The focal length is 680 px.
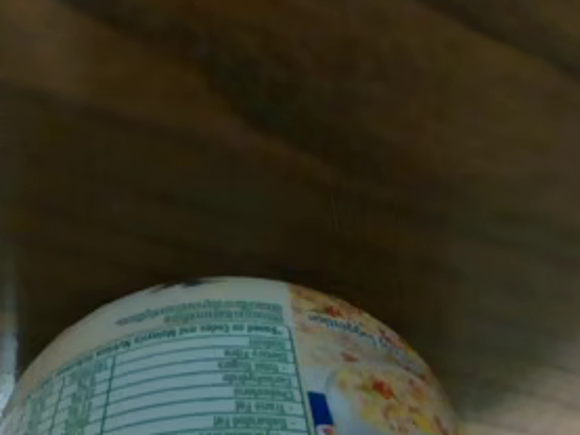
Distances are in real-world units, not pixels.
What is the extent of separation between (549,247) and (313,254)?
31 millimetres

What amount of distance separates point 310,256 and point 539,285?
32 millimetres

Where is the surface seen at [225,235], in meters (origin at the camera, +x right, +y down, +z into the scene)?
(-0.009, 0.002, 0.089)

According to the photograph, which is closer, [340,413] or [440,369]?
[340,413]

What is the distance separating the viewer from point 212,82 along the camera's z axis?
0.080 m

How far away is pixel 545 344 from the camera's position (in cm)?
10.3

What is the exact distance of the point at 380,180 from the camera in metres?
0.088

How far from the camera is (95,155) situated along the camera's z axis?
8.2 centimetres

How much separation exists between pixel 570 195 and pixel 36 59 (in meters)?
0.068

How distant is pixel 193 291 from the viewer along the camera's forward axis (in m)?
0.087

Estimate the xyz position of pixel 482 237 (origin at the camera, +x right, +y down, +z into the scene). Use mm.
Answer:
(25, 3, 94)

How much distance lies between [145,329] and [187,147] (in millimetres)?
23

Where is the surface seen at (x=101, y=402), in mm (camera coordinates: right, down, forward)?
(-21, 20, 72)

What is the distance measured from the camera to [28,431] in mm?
74

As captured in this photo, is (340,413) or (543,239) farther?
(543,239)

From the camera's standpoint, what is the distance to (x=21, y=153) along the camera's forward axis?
80mm

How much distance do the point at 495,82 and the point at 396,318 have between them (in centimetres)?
3.4

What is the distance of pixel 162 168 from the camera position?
3.29 inches

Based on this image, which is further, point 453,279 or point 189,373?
point 453,279

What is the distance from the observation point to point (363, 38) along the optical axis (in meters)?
0.080

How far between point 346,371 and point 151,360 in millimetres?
22
